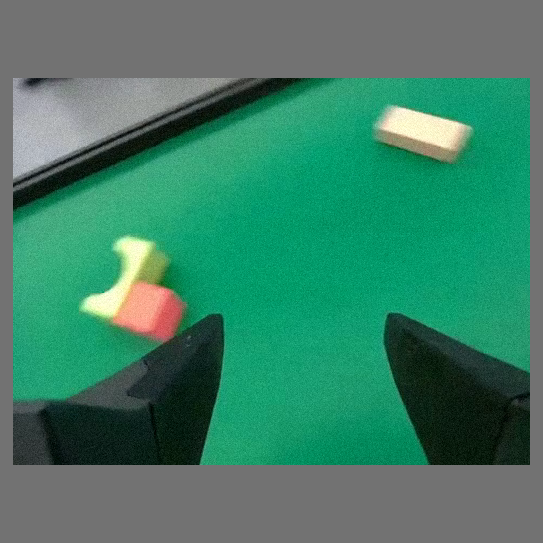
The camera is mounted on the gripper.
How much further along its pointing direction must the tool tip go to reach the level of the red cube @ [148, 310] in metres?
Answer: 0.118 meters
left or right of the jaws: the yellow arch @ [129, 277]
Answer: left
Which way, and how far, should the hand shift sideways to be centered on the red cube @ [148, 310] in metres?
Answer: left 0.094 meters
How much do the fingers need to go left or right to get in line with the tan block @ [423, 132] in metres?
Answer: right 0.108 meters
